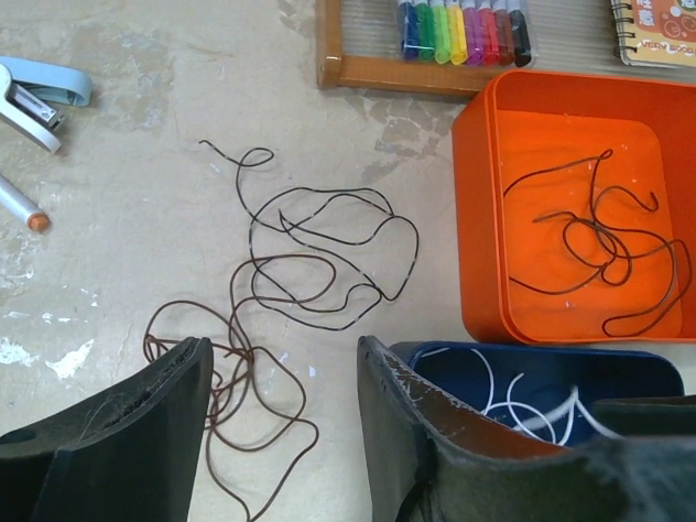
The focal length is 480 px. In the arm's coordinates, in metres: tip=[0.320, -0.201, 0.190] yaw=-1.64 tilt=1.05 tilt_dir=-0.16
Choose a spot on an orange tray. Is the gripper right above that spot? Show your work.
Orange tray: at (545, 119)
Where the gripper would land: (255, 359)
Gap right in the image: about 0.228 m
Gap up in the image: about 0.190 m
Image right, in the arm's axes = (cos(yaw), sin(yaw)) = (cos(-1.64), sin(-1.64)) = (-0.069, -0.998)
Image up, in the arm's axes = (-sin(yaw), cos(yaw)) = (0.998, -0.069)
Move = gap right * image right + gap up * image up = 0.228 * (-0.069, -0.998) + 0.190 * (0.998, -0.069) = (0.174, -0.241) m
New position = tip + move = (0.320, -0.201) + (0.174, -0.241) = (0.494, -0.442) m
Length of the move = sqrt(0.174^2 + (-0.241)^2) = 0.297 m
Lined up (within 0.02 m)? 0.297 >= 0.02, so no
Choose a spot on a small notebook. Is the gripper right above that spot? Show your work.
Small notebook: at (659, 23)
Where the gripper would land: (255, 359)
Gap right in the image: about 0.315 m
Gap up in the image: about 0.265 m
Image right, in the arm's axes = (cos(yaw), sin(yaw)) = (cos(-1.64), sin(-1.64)) = (-0.069, -0.998)
Image up, in the arm's axes = (-sin(yaw), cos(yaw)) = (0.998, -0.069)
Move = gap right * image right + gap up * image up = 0.315 * (-0.069, -0.998) + 0.265 * (0.998, -0.069) = (0.243, -0.333) m
New position = tip + move = (0.320, -0.201) + (0.243, -0.333) = (0.563, -0.534) m
Length of the move = sqrt(0.243^2 + (-0.333)^2) = 0.412 m
Lined up (within 0.02 m)? 0.412 >= 0.02, so no
